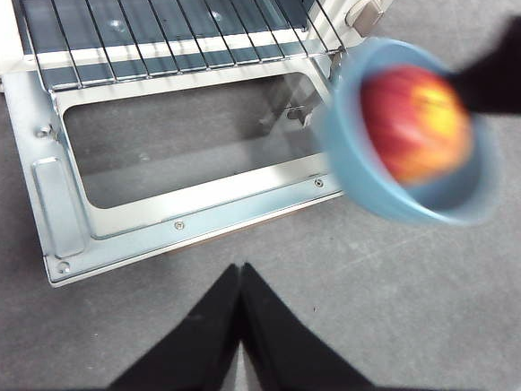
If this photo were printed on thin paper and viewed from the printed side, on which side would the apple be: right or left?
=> Right
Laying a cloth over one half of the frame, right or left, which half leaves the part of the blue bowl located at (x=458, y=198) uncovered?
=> Left
